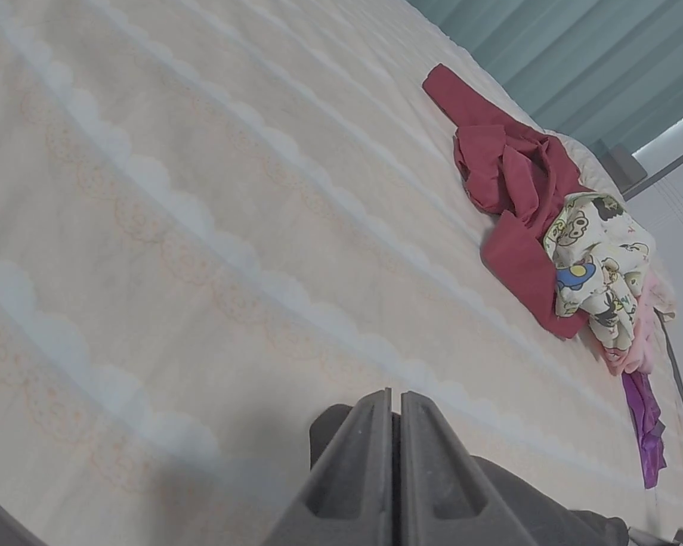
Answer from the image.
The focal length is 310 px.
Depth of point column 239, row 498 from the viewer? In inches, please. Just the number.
3.9

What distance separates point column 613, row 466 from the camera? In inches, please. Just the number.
8.7

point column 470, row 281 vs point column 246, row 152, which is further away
point column 470, row 281

